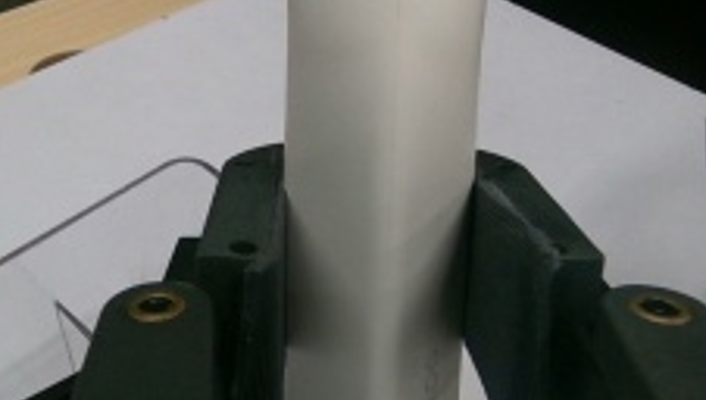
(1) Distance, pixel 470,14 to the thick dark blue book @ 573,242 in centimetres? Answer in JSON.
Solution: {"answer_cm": null}
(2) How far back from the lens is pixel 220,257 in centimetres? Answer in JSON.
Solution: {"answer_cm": 7.5}
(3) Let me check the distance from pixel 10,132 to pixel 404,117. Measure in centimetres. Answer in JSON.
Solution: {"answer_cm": 27.4}
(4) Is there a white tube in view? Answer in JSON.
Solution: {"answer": true}
